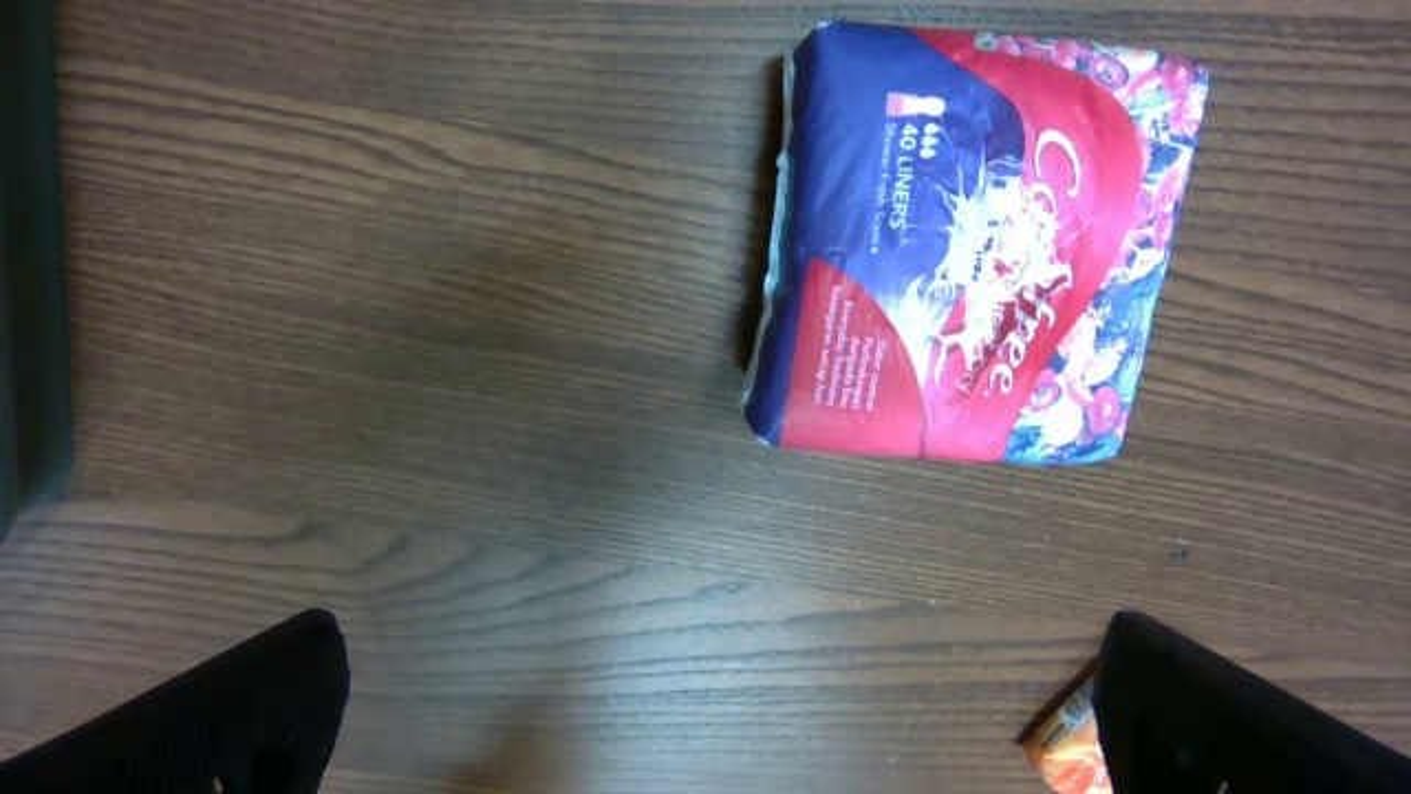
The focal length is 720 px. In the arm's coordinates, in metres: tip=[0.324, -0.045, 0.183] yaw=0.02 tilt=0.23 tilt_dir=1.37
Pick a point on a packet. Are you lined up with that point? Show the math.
Packet: at (986, 155)
Where the gripper would land: (680, 370)
Error right in the picture ~ 0.089 m
Error up in the picture ~ 0.076 m
Picture right, in the arm's axes = (cos(yaw), sin(yaw)) = (cos(0.02), sin(0.02)) = (1.000, 0.020)
Picture up, in the arm's axes = (-sin(yaw), cos(yaw)) = (-0.020, 1.000)
Move = error right * picture right + error up * picture up = 0.089 * (1.000, 0.020) + 0.076 * (-0.020, 1.000) = (0.087, 0.078) m
New position = tip + move = (0.324, -0.045) + (0.087, 0.078) = (0.411, 0.033) m
Length of the move = sqrt(0.087**2 + 0.078**2) = 0.117 m
Lined up (within 0.02 m)? 0.117 >= 0.02, so no
